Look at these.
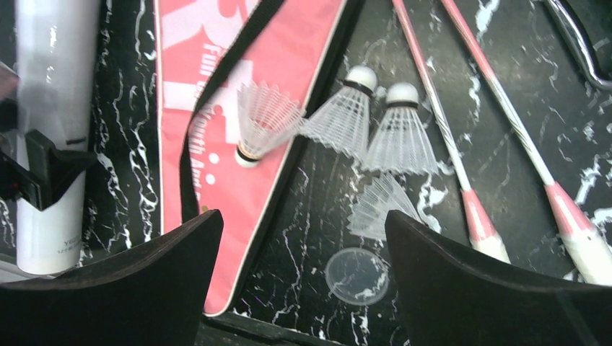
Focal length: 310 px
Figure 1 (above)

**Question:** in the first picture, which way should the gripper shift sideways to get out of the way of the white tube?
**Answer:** right

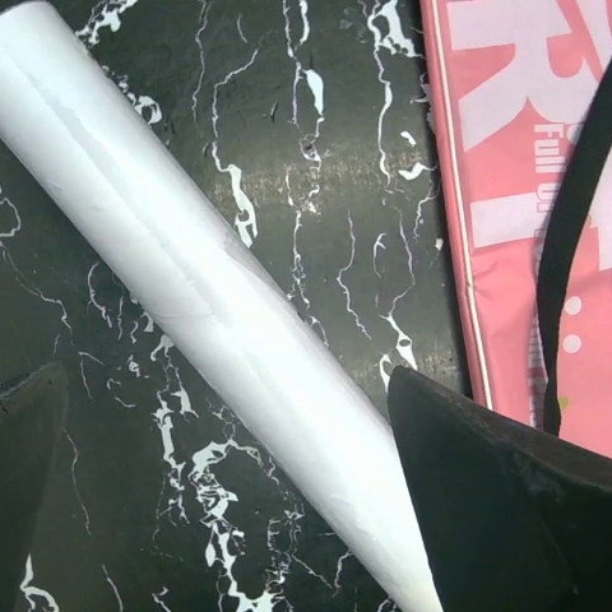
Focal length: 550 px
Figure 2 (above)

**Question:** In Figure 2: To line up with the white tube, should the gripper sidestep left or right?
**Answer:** left

